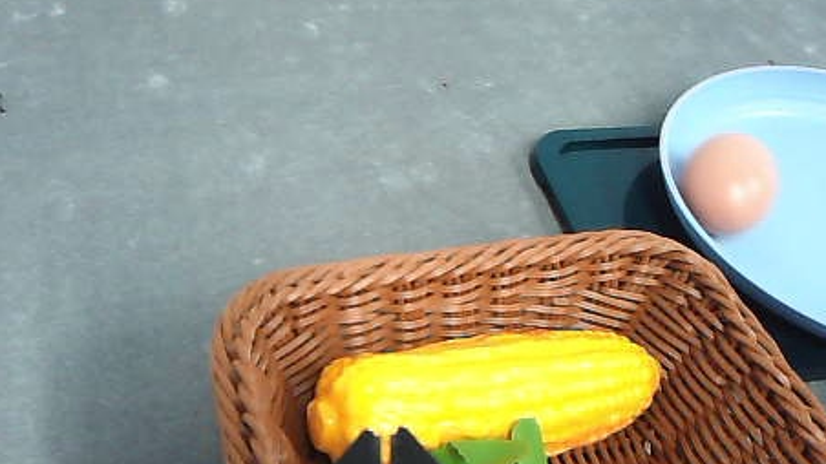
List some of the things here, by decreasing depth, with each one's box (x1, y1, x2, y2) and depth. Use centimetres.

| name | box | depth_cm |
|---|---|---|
| orange ball | [680, 133, 778, 234] | 41.0 |
| yellow toy corn | [307, 331, 660, 460] | 29.2 |

